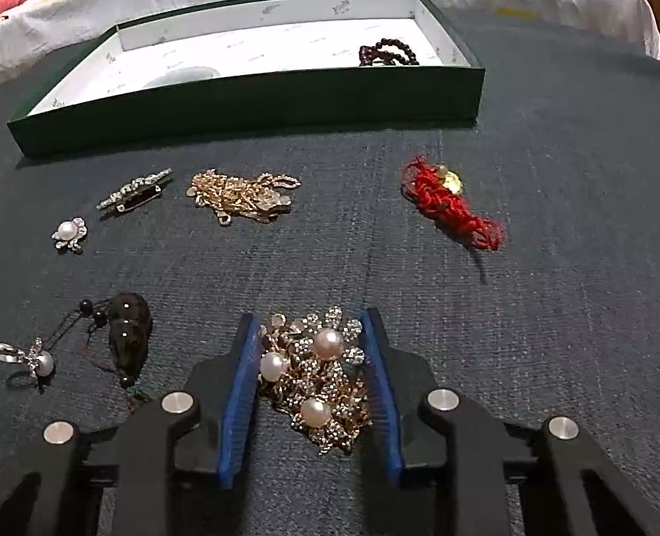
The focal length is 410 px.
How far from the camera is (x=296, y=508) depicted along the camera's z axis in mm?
104

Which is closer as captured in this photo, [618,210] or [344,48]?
[618,210]

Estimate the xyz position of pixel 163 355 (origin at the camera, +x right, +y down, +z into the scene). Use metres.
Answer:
(-0.060, 0.034, 0.138)

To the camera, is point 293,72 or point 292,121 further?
point 292,121

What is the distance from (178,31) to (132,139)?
0.21 metres

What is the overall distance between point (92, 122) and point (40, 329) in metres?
0.14

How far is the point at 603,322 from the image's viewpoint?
0.13 metres

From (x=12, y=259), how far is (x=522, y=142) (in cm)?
29.6

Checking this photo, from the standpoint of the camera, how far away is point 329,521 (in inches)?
3.98

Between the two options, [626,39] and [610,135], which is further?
[626,39]

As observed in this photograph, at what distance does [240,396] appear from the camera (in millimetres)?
85

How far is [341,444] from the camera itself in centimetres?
11.6

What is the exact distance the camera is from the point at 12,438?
112 millimetres

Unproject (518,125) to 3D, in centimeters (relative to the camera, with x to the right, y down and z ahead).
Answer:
(11.7, -8.4, 21.7)

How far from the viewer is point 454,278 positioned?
0.15 m

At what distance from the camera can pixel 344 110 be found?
217 millimetres

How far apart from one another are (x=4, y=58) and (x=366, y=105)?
0.87 metres

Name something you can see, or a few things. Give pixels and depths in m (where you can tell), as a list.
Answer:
- silver brooch (134,193): 0.188 m
- dark table cloth (601,343): 0.127 m
- dark bead bracelet (387,53)
- gold chain (243,193)
- gold pearl-and-crystal necklace (319,386)
- dark pendant (127,332): 0.131 m
